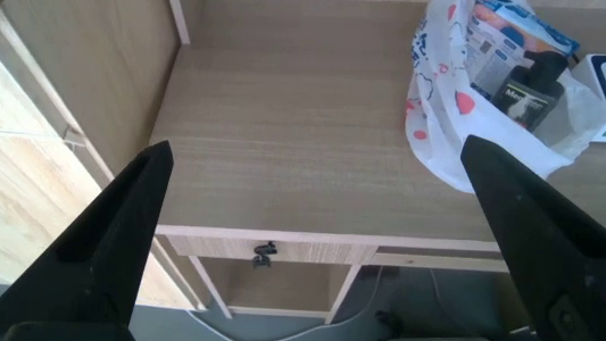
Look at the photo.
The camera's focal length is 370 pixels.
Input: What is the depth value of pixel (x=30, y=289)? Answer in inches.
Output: Looks like 2.8 inches.
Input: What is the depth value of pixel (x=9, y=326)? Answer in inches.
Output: Looks like 2.6 inches.
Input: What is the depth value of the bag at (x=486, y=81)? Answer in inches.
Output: Looks like 20.7 inches.
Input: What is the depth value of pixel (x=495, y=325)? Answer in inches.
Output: Looks like 41.7 inches.
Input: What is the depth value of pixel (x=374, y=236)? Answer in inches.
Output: Looks like 17.3 inches.
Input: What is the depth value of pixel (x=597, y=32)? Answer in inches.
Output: Looks like 26.6 inches.
